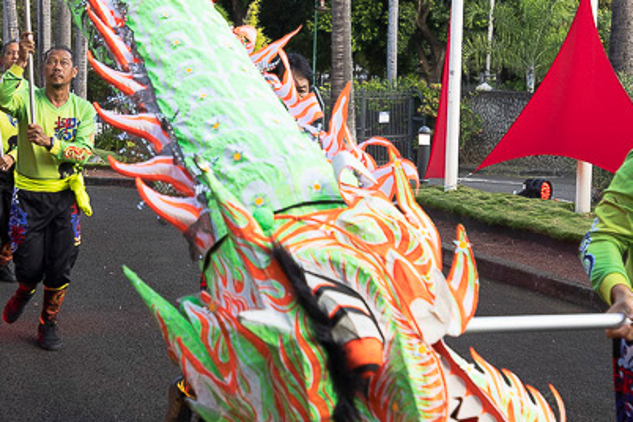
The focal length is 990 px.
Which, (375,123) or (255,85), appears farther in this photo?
(375,123)

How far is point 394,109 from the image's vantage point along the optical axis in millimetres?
21494

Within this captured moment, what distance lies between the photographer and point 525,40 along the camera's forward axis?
26.0m

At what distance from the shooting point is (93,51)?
4537mm

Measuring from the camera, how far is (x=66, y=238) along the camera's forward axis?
5977 mm

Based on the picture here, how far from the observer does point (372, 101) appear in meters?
20.4

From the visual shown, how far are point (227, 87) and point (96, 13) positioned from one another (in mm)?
765

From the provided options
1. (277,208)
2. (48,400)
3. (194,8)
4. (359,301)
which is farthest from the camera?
(48,400)

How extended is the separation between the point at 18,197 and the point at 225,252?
3340mm

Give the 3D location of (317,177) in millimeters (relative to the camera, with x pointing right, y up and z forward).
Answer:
(2, 116, 3304)

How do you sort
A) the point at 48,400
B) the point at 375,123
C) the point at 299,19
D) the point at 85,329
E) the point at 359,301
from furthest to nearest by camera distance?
the point at 299,19 > the point at 375,123 > the point at 85,329 > the point at 48,400 > the point at 359,301

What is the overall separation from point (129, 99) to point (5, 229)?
3.93m

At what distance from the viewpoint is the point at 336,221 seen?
298 centimetres

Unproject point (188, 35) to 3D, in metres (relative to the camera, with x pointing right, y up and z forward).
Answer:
(-0.51, 0.69, 3.85)

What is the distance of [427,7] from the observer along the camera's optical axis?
29063 millimetres

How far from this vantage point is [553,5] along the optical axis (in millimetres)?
25394

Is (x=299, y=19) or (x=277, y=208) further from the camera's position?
(x=299, y=19)

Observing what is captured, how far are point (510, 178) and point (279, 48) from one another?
712 inches

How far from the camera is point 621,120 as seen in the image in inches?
313

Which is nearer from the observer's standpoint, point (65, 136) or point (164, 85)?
point (164, 85)

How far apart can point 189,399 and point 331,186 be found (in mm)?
833

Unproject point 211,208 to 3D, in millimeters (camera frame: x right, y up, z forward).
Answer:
(-349, 12, 3294)

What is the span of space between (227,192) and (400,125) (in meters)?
18.5
